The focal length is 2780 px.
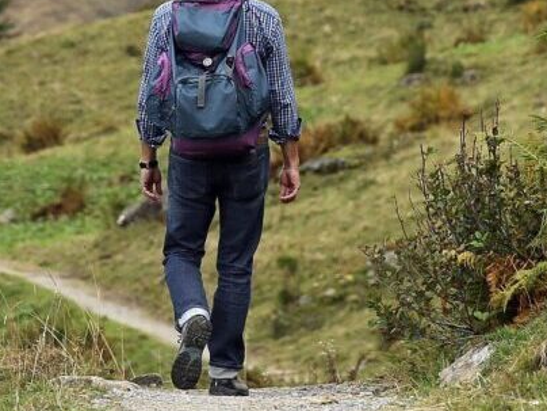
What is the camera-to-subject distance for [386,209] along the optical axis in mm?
33302

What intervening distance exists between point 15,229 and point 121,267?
7838 mm

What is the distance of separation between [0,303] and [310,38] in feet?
127

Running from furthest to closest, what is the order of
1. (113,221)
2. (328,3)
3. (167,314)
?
(328,3)
(113,221)
(167,314)

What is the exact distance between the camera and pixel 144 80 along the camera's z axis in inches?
536

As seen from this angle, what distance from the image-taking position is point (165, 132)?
13.9m

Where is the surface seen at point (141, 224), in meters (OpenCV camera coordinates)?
(-1.91, 0.27, 40.10)

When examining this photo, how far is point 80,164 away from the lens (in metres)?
51.8

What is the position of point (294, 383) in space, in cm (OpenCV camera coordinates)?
(17, 142, 2230)

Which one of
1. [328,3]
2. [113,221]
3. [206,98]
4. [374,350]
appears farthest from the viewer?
[328,3]

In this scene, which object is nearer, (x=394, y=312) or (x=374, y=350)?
(x=394, y=312)

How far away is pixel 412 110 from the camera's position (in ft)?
137

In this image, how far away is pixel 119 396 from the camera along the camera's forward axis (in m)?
13.7

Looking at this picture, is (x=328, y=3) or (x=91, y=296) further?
(x=328, y=3)

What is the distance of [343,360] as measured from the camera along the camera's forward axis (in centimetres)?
2579

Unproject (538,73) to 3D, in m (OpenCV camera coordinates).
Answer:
(3.92, -1.95, 41.24)

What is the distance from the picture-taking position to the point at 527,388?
36.8ft

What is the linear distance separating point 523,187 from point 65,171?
118 feet

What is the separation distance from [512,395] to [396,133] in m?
29.9

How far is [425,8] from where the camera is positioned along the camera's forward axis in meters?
72.2

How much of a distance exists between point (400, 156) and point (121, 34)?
42.5 m

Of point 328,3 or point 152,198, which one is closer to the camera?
point 152,198

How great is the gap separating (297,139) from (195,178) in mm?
540
